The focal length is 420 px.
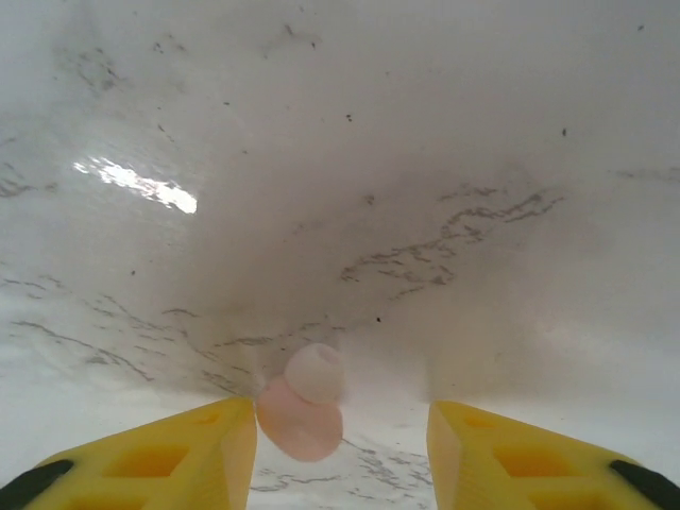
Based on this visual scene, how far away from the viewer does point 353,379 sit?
0.317 feet

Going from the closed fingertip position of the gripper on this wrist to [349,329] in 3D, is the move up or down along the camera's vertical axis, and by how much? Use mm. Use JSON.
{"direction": "up", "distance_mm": 19}

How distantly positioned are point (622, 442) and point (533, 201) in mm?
75

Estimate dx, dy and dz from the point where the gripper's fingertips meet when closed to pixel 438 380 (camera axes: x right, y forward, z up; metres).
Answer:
(0.021, 0.003, 0.006)

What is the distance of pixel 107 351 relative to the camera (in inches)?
3.66

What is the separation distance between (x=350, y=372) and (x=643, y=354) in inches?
2.62

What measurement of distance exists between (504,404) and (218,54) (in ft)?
0.316

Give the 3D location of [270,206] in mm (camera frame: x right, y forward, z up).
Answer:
(-13, 77, 9)

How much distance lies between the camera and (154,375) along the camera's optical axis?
0.316 feet

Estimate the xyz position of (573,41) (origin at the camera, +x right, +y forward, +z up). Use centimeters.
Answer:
(3.6, 6.5, 3.4)

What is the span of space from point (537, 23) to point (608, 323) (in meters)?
0.063

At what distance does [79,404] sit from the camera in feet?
0.330

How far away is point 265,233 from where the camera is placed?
0.080 metres

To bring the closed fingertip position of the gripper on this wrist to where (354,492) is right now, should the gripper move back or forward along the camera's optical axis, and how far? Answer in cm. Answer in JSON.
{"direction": "forward", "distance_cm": 2.2}

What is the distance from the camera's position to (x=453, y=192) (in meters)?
0.076

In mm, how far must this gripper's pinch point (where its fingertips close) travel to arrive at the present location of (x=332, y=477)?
32

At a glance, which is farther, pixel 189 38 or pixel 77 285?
pixel 77 285

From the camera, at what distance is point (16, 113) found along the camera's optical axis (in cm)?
7.0

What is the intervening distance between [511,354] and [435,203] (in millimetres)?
41

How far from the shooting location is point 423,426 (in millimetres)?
103

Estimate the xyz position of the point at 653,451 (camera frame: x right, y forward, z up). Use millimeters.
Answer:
(82, 108, -51)

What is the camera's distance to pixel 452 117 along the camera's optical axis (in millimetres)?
70

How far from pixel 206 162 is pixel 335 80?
0.087 feet
